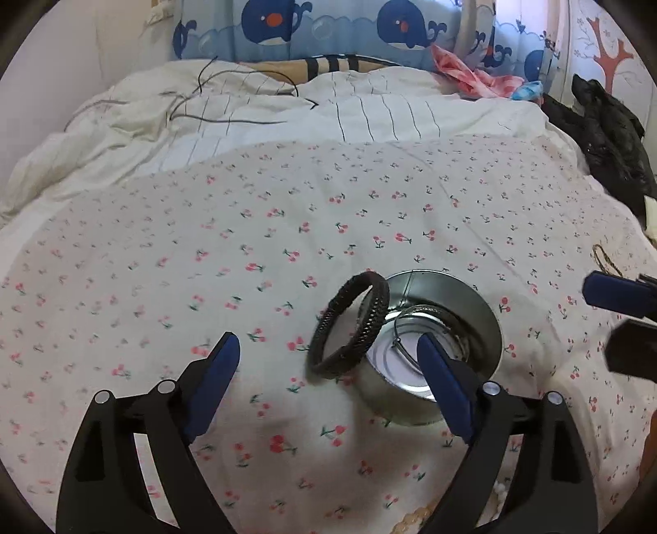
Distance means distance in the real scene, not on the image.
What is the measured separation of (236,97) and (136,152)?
28.8 centimetres

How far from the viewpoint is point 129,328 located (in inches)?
6.46

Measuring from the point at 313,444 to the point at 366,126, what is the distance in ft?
1.613

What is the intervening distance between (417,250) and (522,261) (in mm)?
129

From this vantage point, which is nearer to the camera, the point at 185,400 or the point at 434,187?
the point at 185,400

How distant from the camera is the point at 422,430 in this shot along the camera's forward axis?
131 mm

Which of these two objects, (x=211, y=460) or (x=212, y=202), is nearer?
(x=211, y=460)

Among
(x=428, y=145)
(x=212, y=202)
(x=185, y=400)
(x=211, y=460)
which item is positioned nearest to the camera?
(x=185, y=400)

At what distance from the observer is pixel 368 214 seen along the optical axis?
0.902 ft

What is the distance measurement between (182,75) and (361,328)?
0.838 m

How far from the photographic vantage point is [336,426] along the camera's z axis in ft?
0.441

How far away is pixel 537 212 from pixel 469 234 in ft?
0.530

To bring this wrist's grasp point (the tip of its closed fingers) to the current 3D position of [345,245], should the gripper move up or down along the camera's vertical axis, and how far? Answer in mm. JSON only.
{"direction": "up", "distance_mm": 56}

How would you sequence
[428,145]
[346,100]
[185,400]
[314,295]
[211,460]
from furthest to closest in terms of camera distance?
[346,100], [428,145], [314,295], [211,460], [185,400]

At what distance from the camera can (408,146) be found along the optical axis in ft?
1.271

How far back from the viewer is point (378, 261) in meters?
0.232

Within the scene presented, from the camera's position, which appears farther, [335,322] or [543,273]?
[543,273]

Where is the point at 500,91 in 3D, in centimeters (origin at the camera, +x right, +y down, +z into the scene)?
(66.7, -67.8, 61.7)

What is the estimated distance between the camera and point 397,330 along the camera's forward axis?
180 millimetres

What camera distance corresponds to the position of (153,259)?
0.221 meters

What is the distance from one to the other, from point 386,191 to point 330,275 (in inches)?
5.80

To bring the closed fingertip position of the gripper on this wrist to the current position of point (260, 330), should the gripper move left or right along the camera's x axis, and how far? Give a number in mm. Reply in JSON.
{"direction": "left", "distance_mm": 45}

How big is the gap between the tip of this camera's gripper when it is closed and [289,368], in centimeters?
4.7

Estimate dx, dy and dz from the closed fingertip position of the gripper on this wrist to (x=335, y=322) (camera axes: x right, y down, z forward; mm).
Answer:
(6, 4, 47)

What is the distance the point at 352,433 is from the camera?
0.432ft

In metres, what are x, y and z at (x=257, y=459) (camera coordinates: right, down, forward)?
(-0.043, 0.117, 0.118)

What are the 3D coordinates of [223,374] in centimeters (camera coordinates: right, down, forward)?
(-4.3, 4.4, 9.2)
